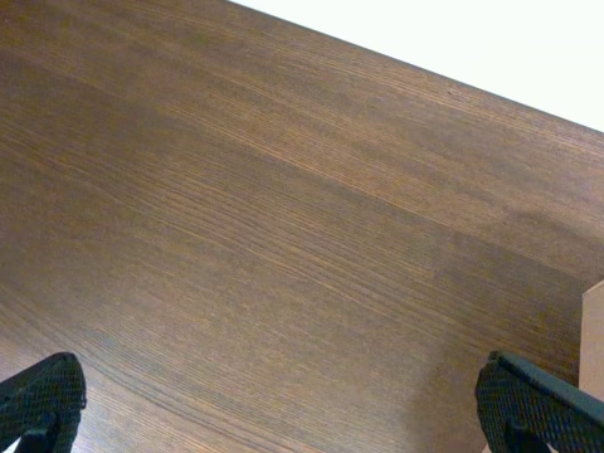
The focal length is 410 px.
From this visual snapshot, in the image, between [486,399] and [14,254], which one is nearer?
[486,399]

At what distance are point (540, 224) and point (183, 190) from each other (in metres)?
0.360

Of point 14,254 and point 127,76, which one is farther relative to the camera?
point 127,76

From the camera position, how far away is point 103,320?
400 mm

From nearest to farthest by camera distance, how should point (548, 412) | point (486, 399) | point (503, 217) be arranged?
point (548, 412)
point (486, 399)
point (503, 217)

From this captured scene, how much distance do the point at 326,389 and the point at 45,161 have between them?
0.376m

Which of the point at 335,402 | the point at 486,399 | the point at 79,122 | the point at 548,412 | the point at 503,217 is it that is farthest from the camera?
the point at 79,122

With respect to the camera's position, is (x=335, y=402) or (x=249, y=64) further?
(x=249, y=64)

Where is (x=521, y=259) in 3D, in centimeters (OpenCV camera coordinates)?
(21.3, 3.2, 40.2)

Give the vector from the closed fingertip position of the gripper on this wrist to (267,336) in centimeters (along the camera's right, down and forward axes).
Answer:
(-3.0, 7.3, 29.9)

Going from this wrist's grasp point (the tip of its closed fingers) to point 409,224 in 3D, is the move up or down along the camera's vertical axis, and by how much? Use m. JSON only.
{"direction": "up", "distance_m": 0.036}

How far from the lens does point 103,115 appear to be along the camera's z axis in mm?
436

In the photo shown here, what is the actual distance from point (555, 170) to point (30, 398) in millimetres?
467

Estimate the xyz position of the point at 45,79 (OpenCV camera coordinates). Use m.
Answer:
(-0.287, -0.164, 0.445)

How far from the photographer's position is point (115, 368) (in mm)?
392

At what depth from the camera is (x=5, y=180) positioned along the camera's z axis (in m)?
0.426

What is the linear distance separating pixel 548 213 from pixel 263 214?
11.10 inches

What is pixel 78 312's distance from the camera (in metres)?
0.401

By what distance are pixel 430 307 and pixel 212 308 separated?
8.36 inches

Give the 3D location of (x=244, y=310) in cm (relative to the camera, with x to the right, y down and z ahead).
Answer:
(-5.6, 8.2, 39.9)

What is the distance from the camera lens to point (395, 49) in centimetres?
42.9

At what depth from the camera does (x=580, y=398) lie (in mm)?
70

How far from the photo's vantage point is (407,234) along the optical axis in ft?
1.339

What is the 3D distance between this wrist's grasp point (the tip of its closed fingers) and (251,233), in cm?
32.1

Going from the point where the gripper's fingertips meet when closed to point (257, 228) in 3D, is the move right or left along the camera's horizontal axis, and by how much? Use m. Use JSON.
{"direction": "left", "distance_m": 0.041}

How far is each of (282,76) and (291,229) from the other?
167 millimetres

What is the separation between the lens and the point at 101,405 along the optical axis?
0.386 metres
